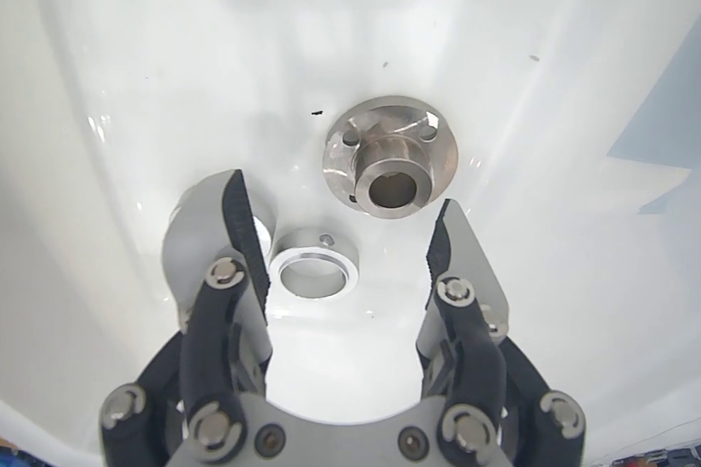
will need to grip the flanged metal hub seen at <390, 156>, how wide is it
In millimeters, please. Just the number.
55
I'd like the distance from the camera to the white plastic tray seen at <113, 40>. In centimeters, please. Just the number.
11.6
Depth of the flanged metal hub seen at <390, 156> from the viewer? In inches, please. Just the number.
4.8
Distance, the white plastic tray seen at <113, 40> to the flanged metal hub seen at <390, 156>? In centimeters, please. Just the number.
10.8
